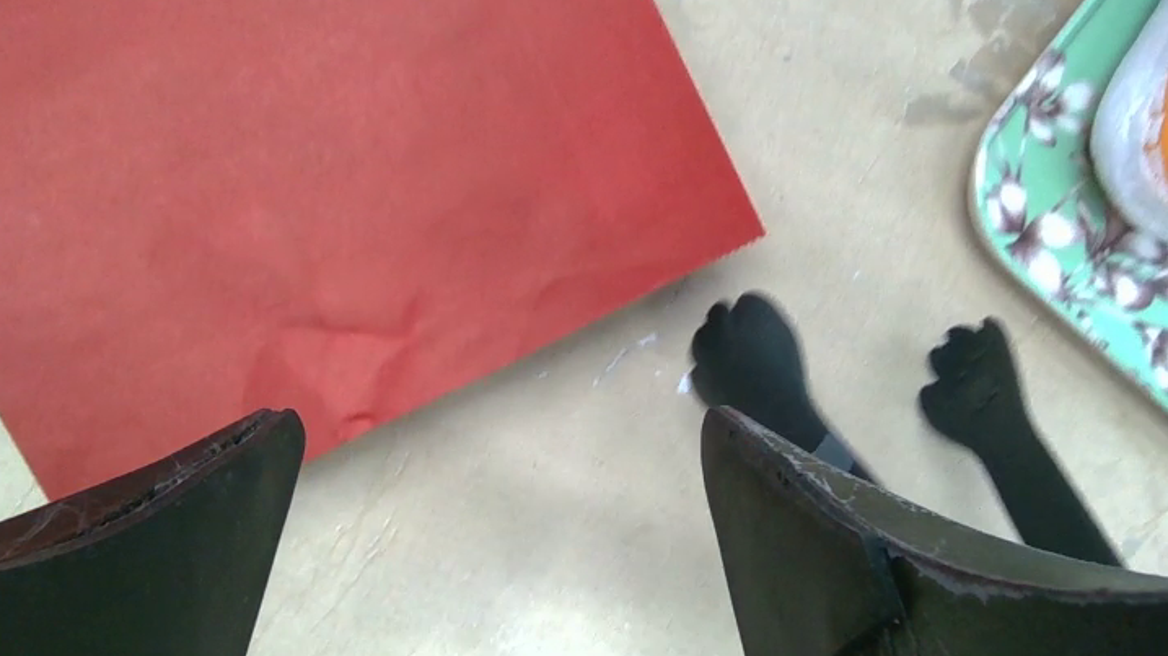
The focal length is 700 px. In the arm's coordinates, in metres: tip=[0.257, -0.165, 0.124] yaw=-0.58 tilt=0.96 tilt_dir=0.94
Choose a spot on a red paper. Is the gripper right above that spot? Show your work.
Red paper: pixel (281, 155)
Spot straight below the gripper: (486, 408)
Offset right in the image ≈ -0.065 m
Offset up in the image ≈ 0.078 m
Image right, in the arm's axes = (cos(yaw), sin(yaw)) = (cos(-0.58), sin(-0.58)) = (0.836, -0.548)
Image up, in the arm's axes = (-sin(yaw), cos(yaw)) = (0.548, 0.836)
Move = offset right * image right + offset up * image up = -0.065 * (0.836, -0.548) + 0.078 * (0.548, 0.836) = (-0.012, 0.101) m
Goal = tip + move = (0.257, -0.165) + (-0.012, 0.101) = (0.245, -0.064) m
Length of the move = sqrt((-0.012)^2 + 0.101^2) = 0.102 m
Lined up (within 0.02 m)? 0.102 >= 0.02, so no
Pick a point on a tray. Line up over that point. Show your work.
Tray: pixel (1124, 285)
Spot straight below the gripper: (486, 408)
Offset right in the image ≈ 0.253 m
Offset up in the image ≈ 0.050 m
Image right, in the arm's axes = (cos(yaw), sin(yaw)) = (cos(-0.58), sin(-0.58)) = (0.836, -0.548)
Image up, in the arm's axes = (-sin(yaw), cos(yaw)) = (0.548, 0.836)
Move = offset right * image right + offset up * image up = 0.253 * (0.836, -0.548) + 0.050 * (0.548, 0.836) = (0.239, -0.097) m
Goal = tip + move = (0.257, -0.165) + (0.239, -0.097) = (0.496, -0.262) m
Length of the move = sqrt(0.239^2 + (-0.097)^2) = 0.258 m
Already lined up (within 0.02 m)? 0.258 >= 0.02, so no
